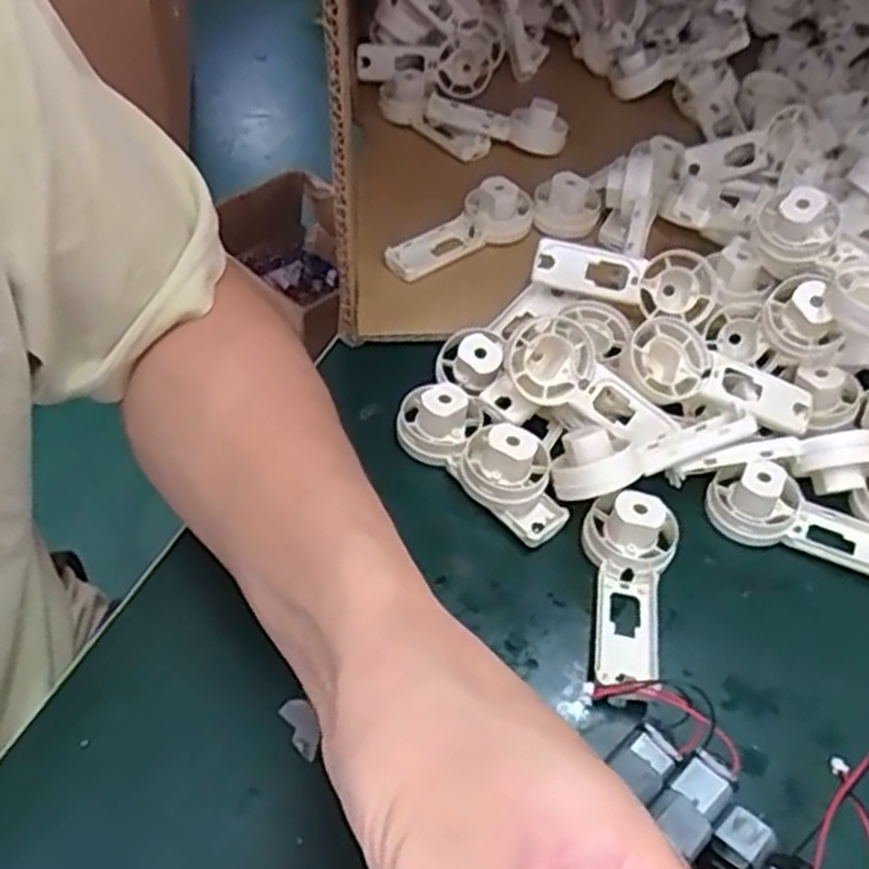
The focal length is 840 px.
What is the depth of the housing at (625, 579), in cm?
34.9
